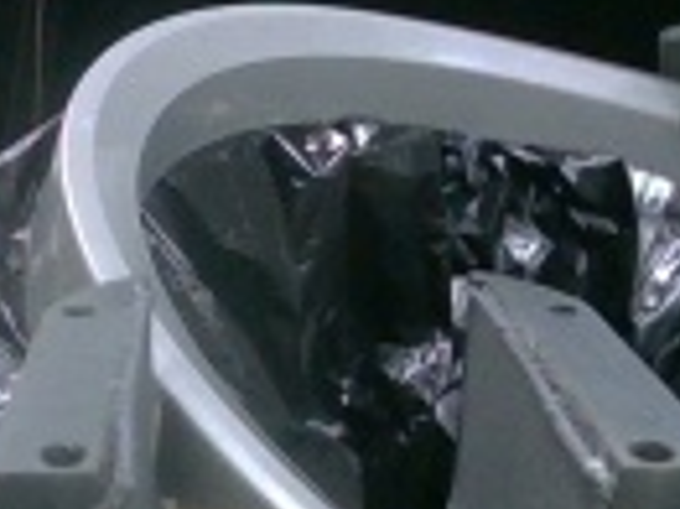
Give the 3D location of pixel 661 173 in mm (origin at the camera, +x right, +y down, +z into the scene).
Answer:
(76, -19, 285)

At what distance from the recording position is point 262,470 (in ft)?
0.34

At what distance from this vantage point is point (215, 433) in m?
0.11

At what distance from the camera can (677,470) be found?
0.08m

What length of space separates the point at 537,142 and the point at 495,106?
15 millimetres

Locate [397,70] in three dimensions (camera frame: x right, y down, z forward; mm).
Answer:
(12, -41, 255)

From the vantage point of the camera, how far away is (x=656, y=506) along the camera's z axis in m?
0.08

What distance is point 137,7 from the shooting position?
1.64 meters

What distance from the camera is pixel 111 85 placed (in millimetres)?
187

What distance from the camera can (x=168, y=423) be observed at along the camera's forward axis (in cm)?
11.2

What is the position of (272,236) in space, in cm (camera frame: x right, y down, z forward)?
(-1.4, -0.4, 22.7)

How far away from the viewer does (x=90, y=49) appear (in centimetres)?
169.1

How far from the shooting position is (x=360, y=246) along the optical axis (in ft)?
0.79
